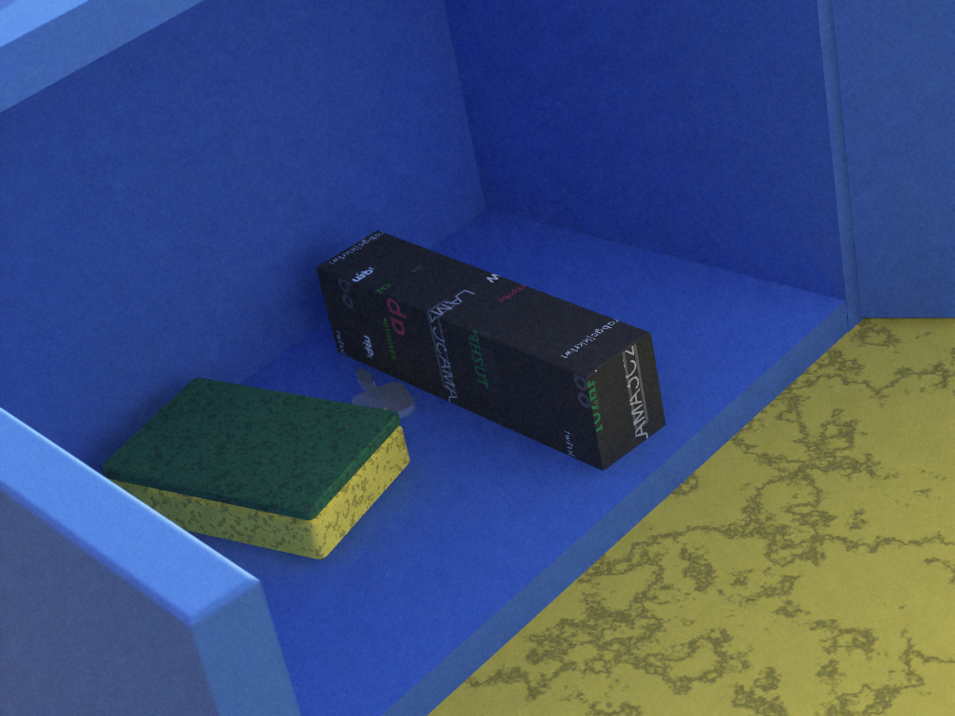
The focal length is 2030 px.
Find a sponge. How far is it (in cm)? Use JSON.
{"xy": [261, 464], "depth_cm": 84.5}
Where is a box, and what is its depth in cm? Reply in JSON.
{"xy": [495, 348], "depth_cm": 85.8}
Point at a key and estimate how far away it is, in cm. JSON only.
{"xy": [383, 395], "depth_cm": 91.7}
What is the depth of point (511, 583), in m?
0.793
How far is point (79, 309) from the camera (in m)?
0.873
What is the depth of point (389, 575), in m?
0.811
